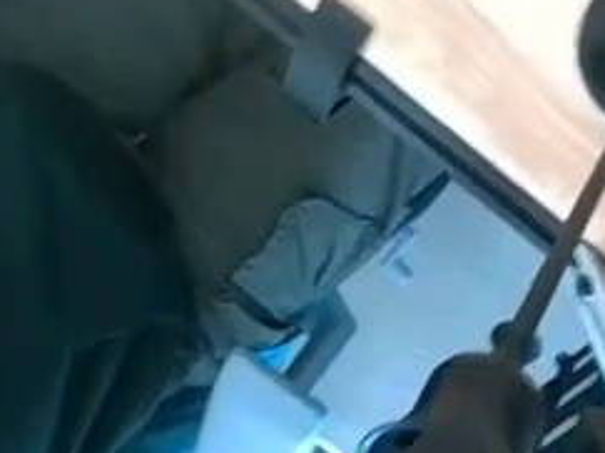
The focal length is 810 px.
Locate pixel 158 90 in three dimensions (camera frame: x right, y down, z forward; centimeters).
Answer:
(-12.6, -12.2, 79.4)

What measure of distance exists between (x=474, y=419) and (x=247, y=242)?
67.6 centimetres

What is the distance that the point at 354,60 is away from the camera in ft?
1.24

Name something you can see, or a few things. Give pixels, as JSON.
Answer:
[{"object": "thin stem", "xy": [566, 245]}]

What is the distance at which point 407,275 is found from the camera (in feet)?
4.11

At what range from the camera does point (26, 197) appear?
0.70m

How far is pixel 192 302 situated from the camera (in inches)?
31.10

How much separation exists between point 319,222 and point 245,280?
0.310ft

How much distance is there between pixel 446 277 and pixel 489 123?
880mm

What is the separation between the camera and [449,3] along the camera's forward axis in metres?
0.34

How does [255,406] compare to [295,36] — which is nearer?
[295,36]

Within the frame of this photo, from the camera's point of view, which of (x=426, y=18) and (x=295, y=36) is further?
(x=295, y=36)

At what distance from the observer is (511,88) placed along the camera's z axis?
346 millimetres

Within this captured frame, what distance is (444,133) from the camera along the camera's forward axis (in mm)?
377

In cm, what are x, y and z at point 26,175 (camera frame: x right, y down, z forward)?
(-21.5, -3.8, 70.6)

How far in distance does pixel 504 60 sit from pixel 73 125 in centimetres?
48.8

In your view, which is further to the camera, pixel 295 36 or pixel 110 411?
pixel 110 411

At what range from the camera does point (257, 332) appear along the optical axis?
2.713 feet
